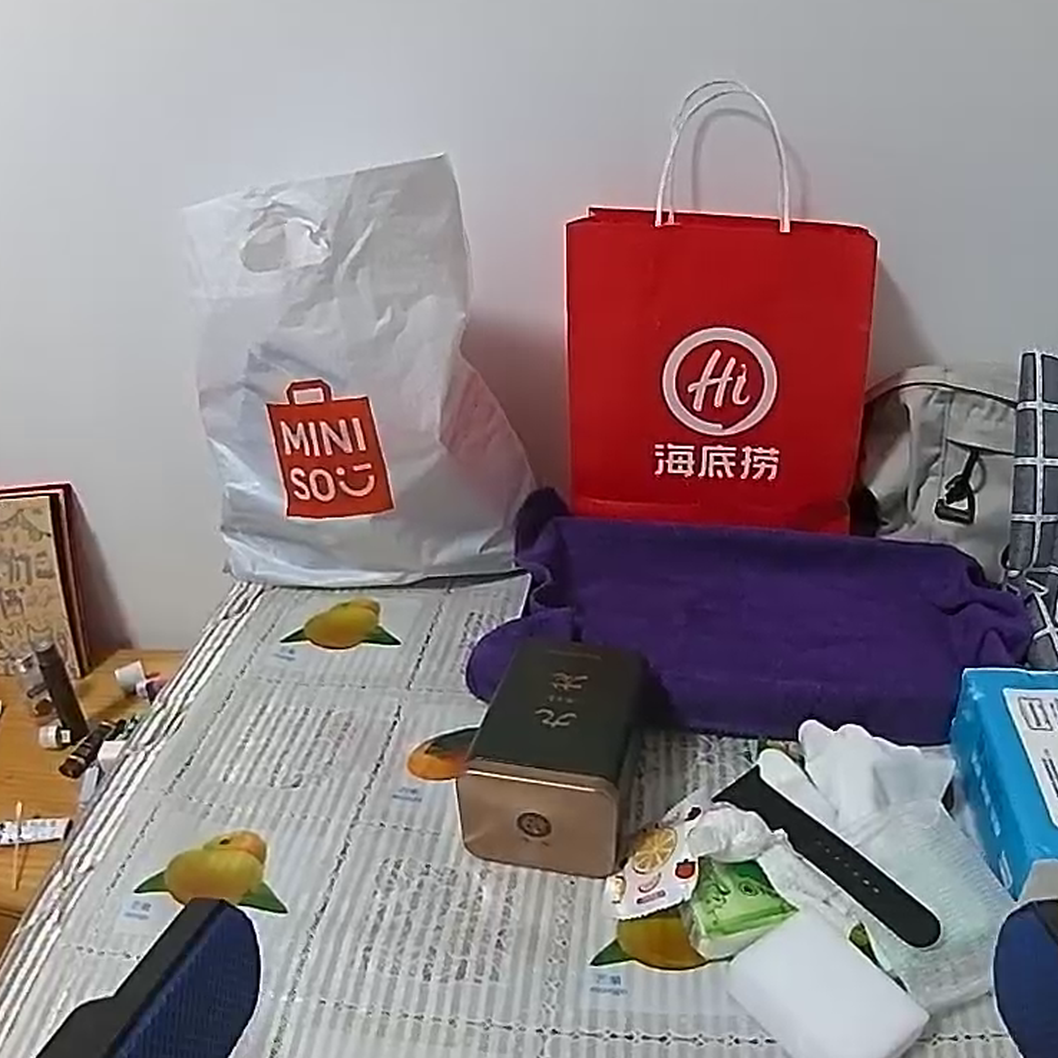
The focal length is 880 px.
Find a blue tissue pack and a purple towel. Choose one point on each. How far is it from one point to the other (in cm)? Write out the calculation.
Blue tissue pack: at (1054, 800), depth ≈ 41.9 cm
Purple towel: at (759, 632), depth ≈ 63.8 cm
Offset across the image ≈ 15.7 cm
Depth offset = 63.8 − 41.9 = 21.9 cm
Straight-line distance = √(offset across the image² + depth offset²) = √(15.7² + 21.9²) = 26.9 cm
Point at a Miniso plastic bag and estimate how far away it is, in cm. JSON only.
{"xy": [369, 458], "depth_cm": 58.4}
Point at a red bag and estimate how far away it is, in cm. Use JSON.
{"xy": [711, 334], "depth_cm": 61.9}
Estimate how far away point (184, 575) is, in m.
0.870
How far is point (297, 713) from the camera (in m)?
0.553
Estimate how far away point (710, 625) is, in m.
0.644
